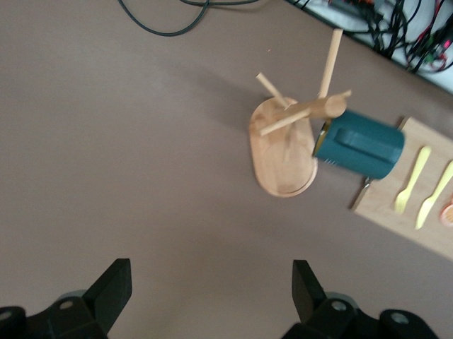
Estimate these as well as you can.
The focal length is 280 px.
Input: What's the cup at pixel (x=356, y=143)'s width?
[1] 158 millimetres [2] 107 millimetres [3] 235 millimetres [4] 72 millimetres
Output: 4
Input: So how long's the cup at pixel (x=356, y=143)?
[1] 48 millimetres [2] 10 millimetres [3] 22 millimetres [4] 102 millimetres
Output: 4
